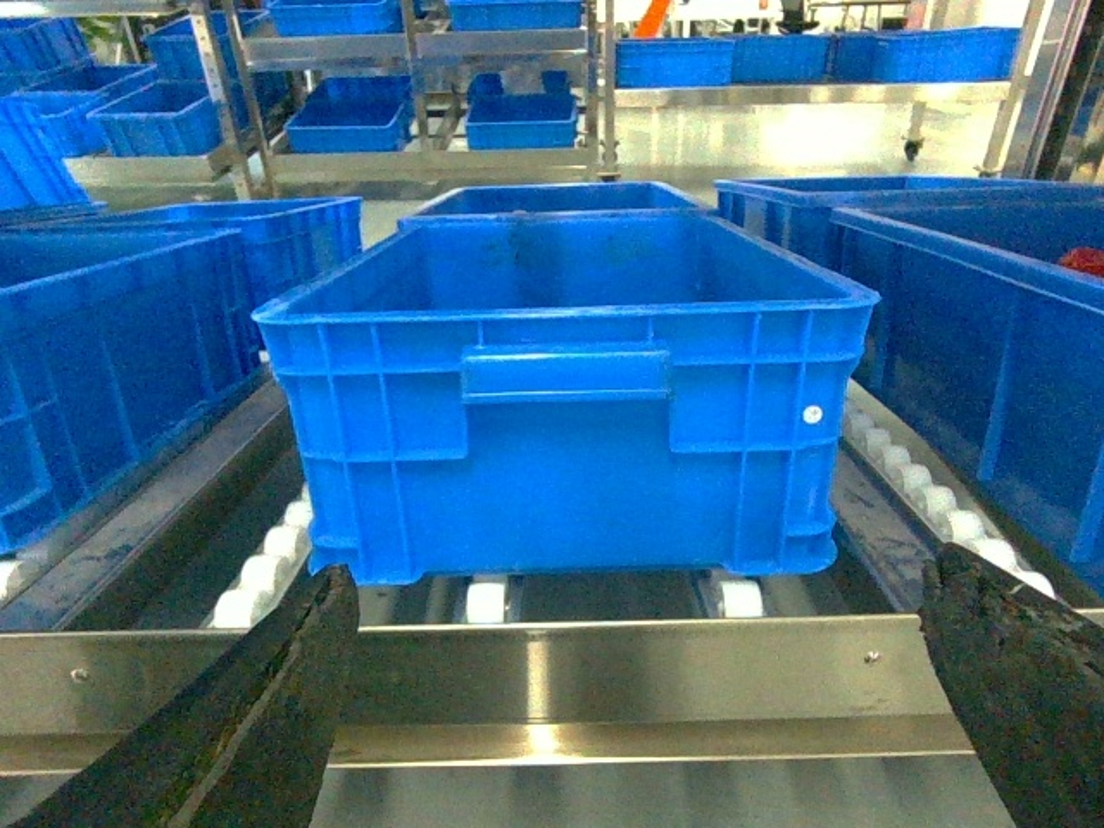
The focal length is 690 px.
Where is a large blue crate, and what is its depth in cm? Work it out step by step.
Pixel: (520, 397)
Opposite edges: (290, 402), (844, 389)
Apparent size = √((844 − 290)² + (402 − 389)²) = 554 px
Actual size ≈ 28.7 cm
Distance from the camera = focal length × actual size / apparent size = 690 × 28.7 / 554 = 35.7 cm
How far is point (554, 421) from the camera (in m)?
0.358
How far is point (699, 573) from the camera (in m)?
0.415
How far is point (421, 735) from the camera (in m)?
0.369
